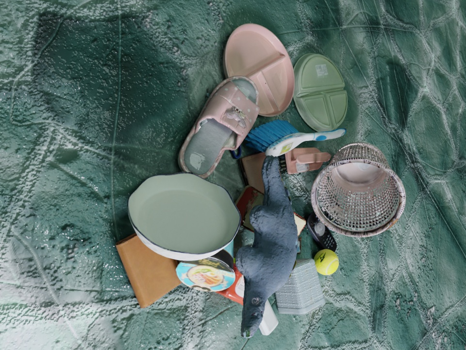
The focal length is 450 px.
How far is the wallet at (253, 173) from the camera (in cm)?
105.1
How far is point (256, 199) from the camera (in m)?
0.968
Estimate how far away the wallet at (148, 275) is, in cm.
83.3
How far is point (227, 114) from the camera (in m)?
0.998
